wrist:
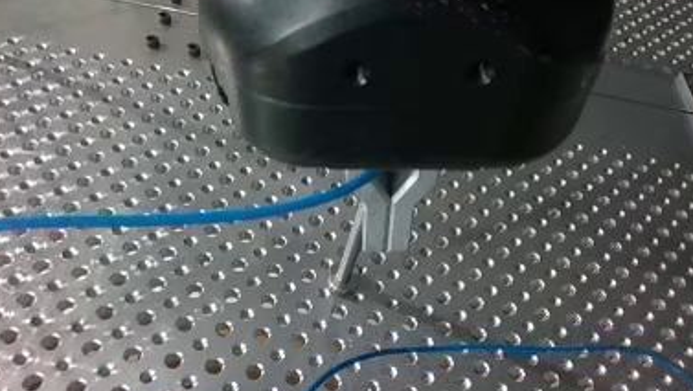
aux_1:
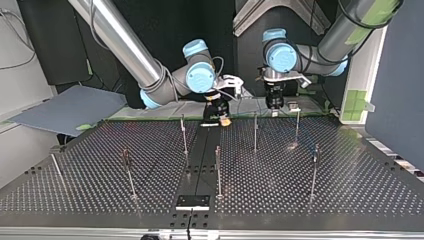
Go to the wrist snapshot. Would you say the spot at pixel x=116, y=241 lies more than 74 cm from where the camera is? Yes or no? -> no
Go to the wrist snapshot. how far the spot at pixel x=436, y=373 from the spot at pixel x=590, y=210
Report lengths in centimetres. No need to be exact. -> Around 18 cm.
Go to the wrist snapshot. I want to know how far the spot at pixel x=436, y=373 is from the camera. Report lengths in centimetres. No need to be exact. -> Looks like 30 cm.
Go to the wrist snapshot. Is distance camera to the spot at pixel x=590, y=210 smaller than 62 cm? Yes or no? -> yes
